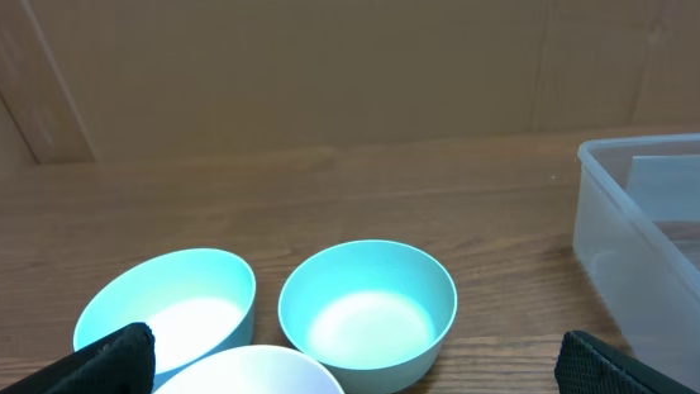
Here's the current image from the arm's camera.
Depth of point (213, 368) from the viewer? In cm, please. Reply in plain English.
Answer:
Point (213, 368) appears at a camera distance of 24.0 cm.
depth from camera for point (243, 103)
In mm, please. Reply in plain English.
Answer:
The distance from the camera to point (243, 103) is 588 mm.
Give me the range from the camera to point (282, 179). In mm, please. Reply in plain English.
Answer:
Point (282, 179) is at a depth of 539 mm.
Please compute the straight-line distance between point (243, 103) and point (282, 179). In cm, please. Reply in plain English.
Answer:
The distance of point (243, 103) from point (282, 179) is about 13.6 cm.
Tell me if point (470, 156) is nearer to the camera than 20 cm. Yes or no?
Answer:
No
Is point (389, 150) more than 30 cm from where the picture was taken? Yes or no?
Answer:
Yes
